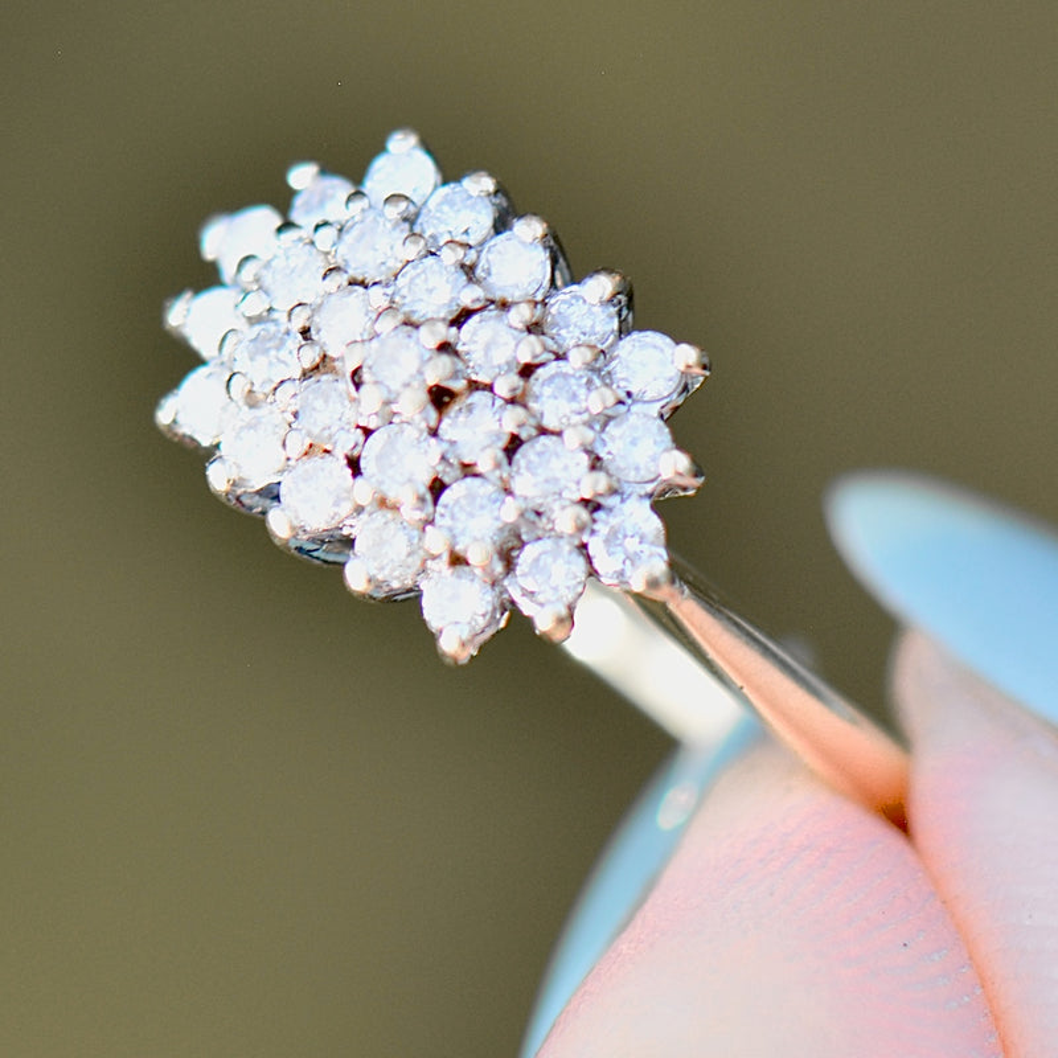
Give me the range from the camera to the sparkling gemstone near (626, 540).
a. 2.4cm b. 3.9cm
b
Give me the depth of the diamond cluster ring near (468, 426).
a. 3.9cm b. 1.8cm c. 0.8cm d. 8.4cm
a
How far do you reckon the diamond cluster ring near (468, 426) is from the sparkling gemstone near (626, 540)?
0.4cm
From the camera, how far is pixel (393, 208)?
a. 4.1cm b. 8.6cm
a
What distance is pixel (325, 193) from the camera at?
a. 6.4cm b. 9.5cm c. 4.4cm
c
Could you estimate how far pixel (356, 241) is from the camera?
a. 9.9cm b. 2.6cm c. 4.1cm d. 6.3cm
c
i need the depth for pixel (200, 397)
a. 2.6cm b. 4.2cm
b
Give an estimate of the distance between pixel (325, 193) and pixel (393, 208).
0.3cm
